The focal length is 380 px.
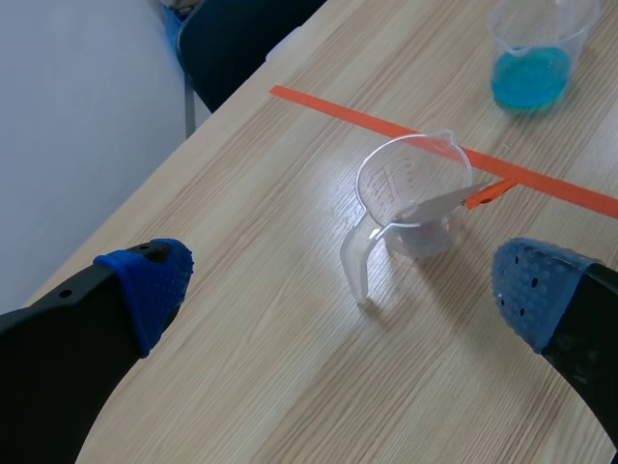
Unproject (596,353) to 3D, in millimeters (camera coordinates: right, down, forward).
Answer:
(59, 23, 77)

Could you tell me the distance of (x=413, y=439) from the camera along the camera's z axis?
0.294 metres

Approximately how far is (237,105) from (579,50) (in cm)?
43.7

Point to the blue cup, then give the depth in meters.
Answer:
(532,58), 0.359 meters

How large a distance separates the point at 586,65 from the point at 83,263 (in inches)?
26.22

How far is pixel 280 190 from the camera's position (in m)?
0.469

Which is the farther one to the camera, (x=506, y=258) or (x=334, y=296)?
(x=334, y=296)

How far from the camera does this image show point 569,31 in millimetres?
392

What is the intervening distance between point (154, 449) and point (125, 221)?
30.6 centimetres

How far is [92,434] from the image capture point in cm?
38.3

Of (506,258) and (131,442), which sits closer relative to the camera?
(506,258)

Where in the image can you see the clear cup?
(414,197)

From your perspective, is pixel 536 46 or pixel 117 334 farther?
pixel 536 46

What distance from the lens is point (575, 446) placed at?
0.262m

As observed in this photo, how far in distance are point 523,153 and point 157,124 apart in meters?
1.340

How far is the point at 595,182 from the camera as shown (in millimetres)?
349

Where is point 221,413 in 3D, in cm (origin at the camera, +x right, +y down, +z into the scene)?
(-8.4, 16.2, 35.2)

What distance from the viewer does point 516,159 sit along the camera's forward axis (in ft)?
1.270

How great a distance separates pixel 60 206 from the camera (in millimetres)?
827
